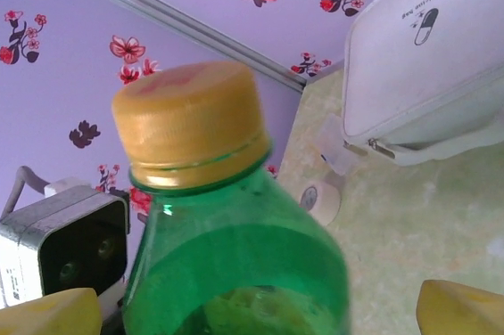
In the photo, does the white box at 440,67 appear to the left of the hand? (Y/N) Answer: N.
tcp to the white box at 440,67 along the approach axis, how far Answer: That'd be 259 mm.
